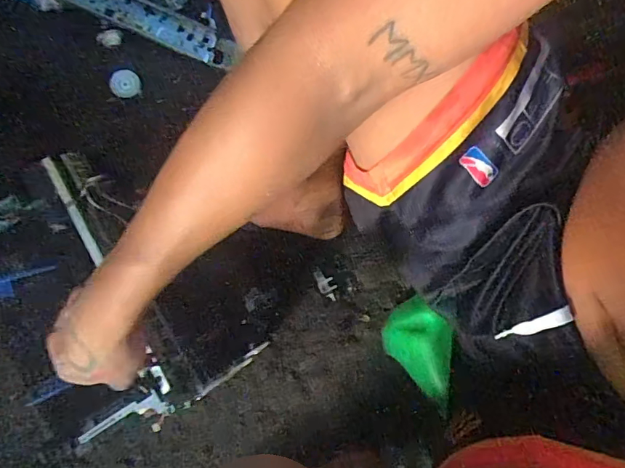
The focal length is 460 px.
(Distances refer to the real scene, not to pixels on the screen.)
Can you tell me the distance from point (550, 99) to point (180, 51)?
61.8 cm

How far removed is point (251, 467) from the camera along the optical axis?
0.627 m

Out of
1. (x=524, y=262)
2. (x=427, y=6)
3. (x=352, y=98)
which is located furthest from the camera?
(x=524, y=262)

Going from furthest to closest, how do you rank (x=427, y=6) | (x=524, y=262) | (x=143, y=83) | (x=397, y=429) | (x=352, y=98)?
(x=143, y=83), (x=397, y=429), (x=524, y=262), (x=352, y=98), (x=427, y=6)

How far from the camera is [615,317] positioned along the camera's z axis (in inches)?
12.22

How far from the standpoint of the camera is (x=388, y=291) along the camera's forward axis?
683 mm

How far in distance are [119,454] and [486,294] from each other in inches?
21.68

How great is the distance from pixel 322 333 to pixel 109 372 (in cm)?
35.6

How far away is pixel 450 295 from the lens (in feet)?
1.388

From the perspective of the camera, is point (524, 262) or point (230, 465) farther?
point (230, 465)

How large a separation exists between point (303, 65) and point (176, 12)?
0.662 m

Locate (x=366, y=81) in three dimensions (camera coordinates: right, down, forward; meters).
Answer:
(0.027, -0.076, 0.230)

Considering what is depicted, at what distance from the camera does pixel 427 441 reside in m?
0.593

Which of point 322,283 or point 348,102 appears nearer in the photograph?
point 348,102

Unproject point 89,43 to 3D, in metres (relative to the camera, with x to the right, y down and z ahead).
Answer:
(-0.366, -0.313, 0.754)

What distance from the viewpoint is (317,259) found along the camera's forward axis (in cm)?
68.6

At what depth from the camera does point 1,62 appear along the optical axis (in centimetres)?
71.4

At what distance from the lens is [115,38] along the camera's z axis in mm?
763

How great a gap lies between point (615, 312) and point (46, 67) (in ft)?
2.710

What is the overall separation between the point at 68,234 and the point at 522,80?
0.577 m

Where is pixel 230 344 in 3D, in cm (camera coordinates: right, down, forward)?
(-11.4, 15.3, 63.8)

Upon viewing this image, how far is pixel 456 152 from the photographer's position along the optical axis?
336mm

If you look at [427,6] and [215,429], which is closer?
[427,6]
